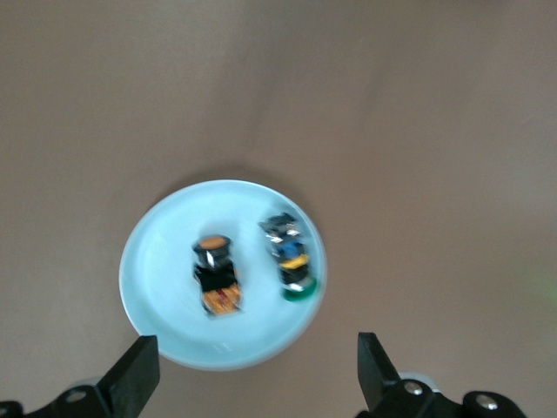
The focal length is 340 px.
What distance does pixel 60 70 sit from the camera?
0.857 feet

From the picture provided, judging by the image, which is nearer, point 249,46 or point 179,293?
point 249,46

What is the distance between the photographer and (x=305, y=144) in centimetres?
32.1

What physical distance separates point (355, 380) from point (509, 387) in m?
0.243

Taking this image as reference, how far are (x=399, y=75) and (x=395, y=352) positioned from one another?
12.37 inches

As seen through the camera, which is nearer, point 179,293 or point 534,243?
point 179,293

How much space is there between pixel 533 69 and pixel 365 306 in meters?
0.315

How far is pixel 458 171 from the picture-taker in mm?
368

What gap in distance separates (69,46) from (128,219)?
0.469ft

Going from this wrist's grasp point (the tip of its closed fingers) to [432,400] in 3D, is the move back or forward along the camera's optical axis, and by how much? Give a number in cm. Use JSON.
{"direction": "back", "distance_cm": 6.5}

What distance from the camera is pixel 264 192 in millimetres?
307

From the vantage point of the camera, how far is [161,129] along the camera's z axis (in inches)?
11.36

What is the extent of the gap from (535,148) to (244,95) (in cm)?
33.9

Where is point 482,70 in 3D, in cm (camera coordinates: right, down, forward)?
(20.9, -14.7, 34.6)

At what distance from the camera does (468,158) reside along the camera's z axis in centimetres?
36.7

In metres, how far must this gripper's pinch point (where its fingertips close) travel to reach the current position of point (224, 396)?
0.251

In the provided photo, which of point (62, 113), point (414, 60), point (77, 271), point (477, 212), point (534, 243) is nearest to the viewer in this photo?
point (62, 113)

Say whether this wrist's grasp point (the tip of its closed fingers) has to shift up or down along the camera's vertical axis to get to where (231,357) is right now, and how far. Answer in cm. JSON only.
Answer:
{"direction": "down", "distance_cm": 8.5}

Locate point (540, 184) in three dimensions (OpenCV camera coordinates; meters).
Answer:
(0.309, -0.034, 0.399)

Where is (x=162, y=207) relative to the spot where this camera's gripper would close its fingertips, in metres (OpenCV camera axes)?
(-0.092, -0.067, 0.126)

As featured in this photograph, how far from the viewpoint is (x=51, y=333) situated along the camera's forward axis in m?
0.308

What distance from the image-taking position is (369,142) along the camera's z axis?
336 millimetres

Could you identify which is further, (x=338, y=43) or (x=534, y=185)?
(x=534, y=185)

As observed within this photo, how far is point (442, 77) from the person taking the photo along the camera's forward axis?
1.108 feet

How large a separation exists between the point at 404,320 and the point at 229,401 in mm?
221

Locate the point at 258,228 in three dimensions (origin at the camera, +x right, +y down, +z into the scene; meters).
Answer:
(-0.022, 0.015, 0.326)

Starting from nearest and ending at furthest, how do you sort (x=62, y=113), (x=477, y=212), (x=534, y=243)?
(x=62, y=113) < (x=477, y=212) < (x=534, y=243)
